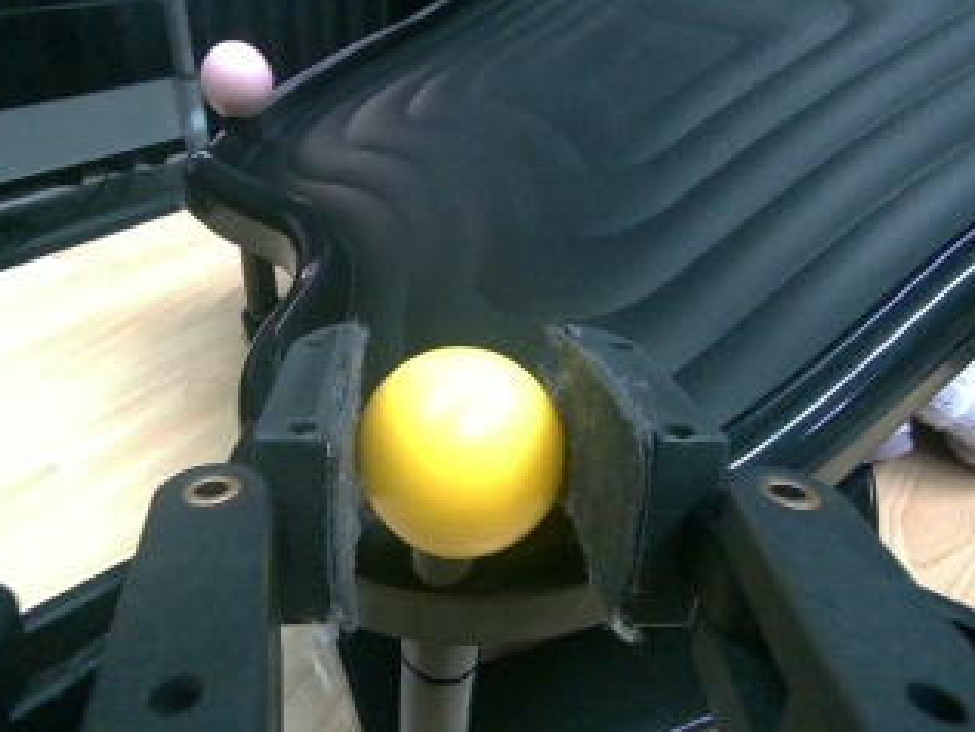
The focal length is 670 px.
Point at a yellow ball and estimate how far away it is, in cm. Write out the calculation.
Position in the image: (458, 437)
Opposite edges: (387, 524), (531, 380)
Size in pixels = sqrt((531 - 387)^2 + (524 - 380)^2) = 204 px
Actual size ≈ 2.8 cm
Depth = focal length * actual size / size in pixels = 670 * 2.8 / 204 = 9.2 cm
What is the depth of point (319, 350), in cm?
9.4
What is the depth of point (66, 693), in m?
0.06
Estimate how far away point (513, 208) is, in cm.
18.5
